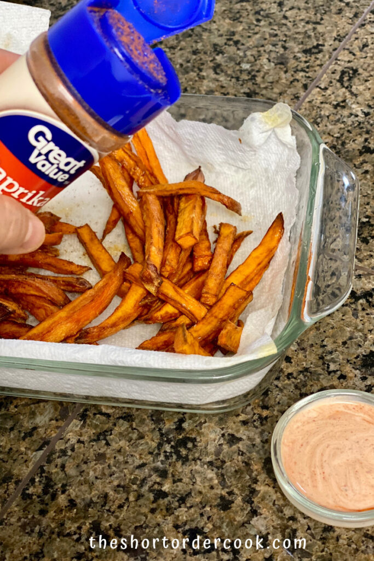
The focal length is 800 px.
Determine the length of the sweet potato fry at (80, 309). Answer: 9.1 centimeters
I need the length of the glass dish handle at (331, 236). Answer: 12.6 centimeters
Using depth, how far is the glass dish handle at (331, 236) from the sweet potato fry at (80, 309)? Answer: 20.7 centimeters
